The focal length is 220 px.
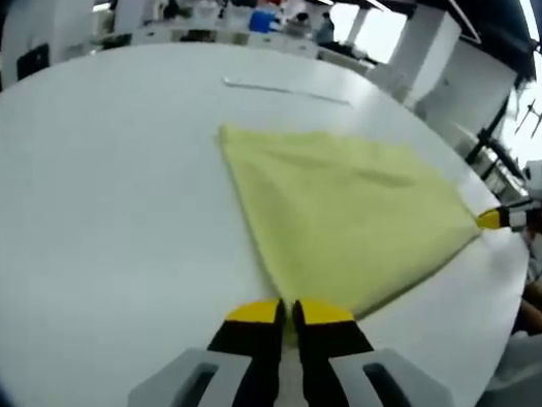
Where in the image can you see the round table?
(83, 201)

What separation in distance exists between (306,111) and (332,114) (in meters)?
0.061

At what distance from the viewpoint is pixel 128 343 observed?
0.085 meters

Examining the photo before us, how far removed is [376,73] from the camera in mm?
2021

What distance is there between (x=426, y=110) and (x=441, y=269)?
3.797 meters

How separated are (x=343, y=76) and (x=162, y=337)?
0.916 metres

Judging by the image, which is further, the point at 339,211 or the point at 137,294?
the point at 339,211

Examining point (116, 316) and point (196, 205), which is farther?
point (196, 205)

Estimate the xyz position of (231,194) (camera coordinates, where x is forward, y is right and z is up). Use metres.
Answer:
(0.178, -0.032, 0.007)

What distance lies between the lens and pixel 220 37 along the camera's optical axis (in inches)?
134.92

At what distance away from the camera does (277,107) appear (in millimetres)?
323

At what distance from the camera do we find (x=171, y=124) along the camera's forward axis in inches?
9.14

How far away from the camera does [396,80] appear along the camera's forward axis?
6.498 feet

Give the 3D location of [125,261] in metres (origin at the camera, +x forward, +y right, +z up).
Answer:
(0.117, -0.096, -0.037)

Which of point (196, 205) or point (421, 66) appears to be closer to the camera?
point (196, 205)

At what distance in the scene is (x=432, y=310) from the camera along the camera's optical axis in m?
0.136

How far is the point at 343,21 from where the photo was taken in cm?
402.2

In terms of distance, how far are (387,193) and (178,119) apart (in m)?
0.266

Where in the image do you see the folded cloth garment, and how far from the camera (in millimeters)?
(346, 222), 176 millimeters
